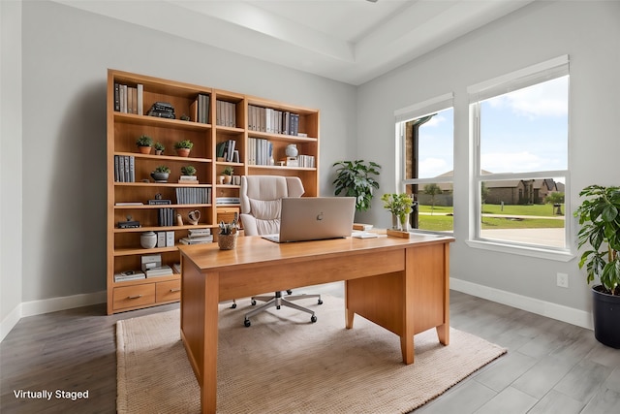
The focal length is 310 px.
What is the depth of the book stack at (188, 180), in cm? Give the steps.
Endpoints: (177, 180), (198, 181)
Real size ≈ 20.6 cm
Size in pixels = √((198 − 177)² + (181 − 180)²) = 21 px
Distance from the camera = focal length × real size ÷ size in pixels = 310 × 20.6 ÷ 21 = 304.1 cm
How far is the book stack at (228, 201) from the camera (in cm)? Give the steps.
Endpoints: (216, 201), (240, 201)
Real size ≈ 26.5 cm
Size in pixels = 240 − 216 = 24 px
Distance from the camera = focal length × real size ÷ size in pixels = 310 × 26.5 ÷ 24 = 342.3 cm
